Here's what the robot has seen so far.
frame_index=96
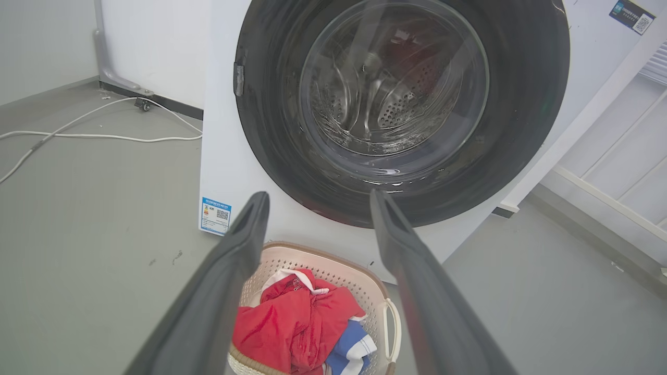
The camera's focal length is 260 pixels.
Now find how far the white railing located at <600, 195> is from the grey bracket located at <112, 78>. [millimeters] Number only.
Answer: 2474
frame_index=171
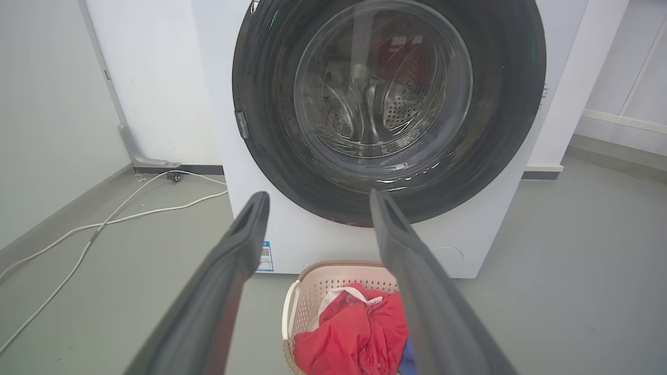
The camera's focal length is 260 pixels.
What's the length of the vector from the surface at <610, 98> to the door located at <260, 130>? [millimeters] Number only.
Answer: 1852
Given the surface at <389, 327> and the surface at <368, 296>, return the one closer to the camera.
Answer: surface at <389, 327>
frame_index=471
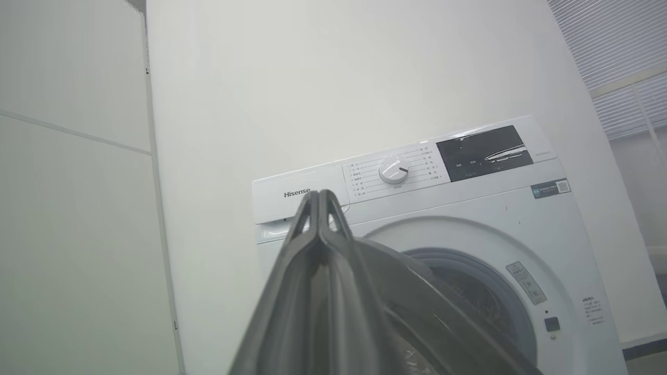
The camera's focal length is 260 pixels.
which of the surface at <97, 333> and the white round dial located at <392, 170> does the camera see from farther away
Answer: surface at <97, 333>
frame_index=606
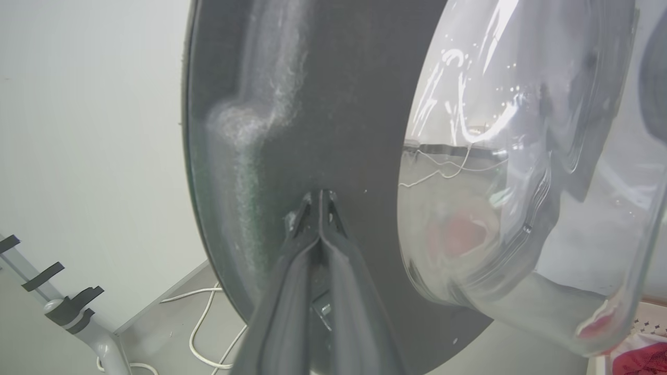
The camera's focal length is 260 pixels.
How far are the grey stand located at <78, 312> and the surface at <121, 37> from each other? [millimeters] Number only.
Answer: 658
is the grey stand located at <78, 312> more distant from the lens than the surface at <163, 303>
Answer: No
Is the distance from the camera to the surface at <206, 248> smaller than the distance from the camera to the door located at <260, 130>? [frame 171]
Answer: No
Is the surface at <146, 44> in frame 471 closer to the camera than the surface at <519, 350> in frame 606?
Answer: No
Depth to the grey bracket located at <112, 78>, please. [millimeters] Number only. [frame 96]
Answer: 993
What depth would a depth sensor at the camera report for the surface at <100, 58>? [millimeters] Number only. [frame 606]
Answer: 526
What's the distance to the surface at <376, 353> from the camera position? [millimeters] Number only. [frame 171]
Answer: 416
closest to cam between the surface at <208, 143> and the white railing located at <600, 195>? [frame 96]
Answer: surface at <208, 143>
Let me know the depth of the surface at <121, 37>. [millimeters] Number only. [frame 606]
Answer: 542
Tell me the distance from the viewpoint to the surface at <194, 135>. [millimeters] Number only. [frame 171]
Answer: 1108
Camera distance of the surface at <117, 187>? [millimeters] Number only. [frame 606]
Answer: 609
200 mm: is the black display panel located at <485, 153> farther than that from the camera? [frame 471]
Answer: Yes
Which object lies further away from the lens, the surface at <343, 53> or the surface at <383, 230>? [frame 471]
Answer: surface at <343, 53>
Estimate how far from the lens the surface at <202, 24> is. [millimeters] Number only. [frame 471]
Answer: 1400
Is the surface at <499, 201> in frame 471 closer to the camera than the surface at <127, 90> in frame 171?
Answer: Yes
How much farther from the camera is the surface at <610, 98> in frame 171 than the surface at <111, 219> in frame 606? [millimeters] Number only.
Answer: 659
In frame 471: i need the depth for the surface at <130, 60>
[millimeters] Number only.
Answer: 1270
